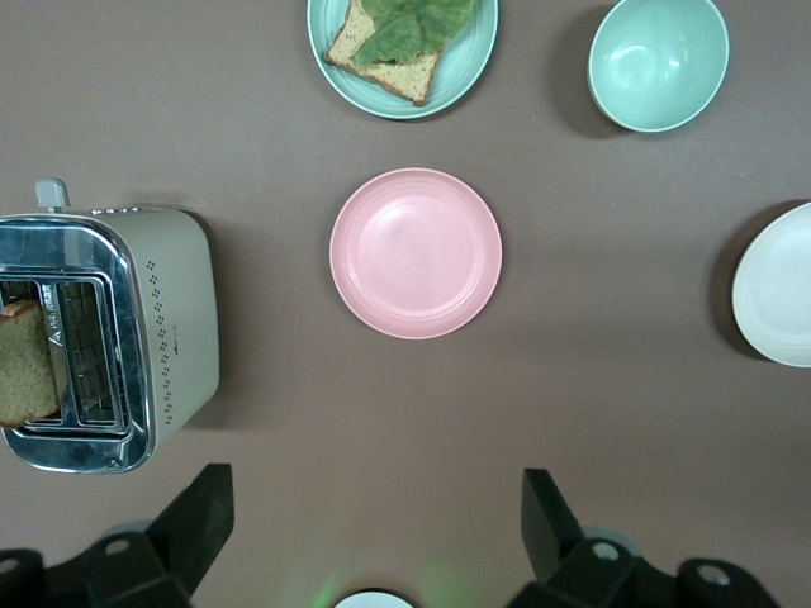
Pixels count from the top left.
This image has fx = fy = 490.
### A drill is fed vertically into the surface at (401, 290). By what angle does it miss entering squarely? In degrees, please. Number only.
2

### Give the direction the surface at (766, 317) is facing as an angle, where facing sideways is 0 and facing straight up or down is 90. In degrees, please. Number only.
78

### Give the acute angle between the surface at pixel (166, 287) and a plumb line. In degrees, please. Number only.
1

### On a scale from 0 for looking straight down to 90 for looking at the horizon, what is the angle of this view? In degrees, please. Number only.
13

